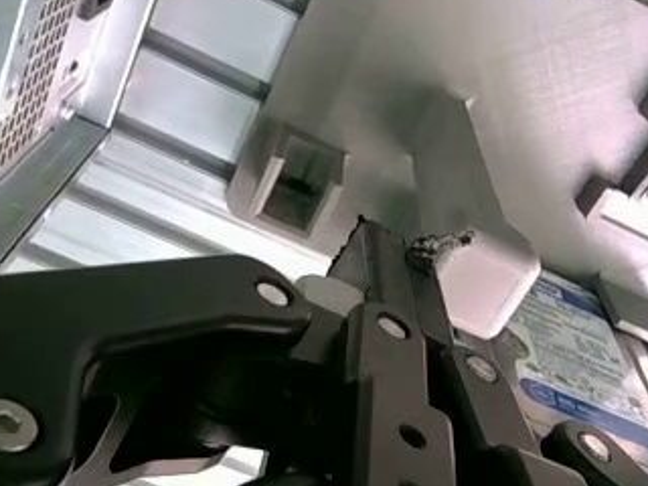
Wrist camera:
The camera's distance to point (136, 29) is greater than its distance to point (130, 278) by 23 centimeters.
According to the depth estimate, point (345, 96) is 34 centimeters from the camera.
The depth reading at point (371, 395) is 10 centimeters.
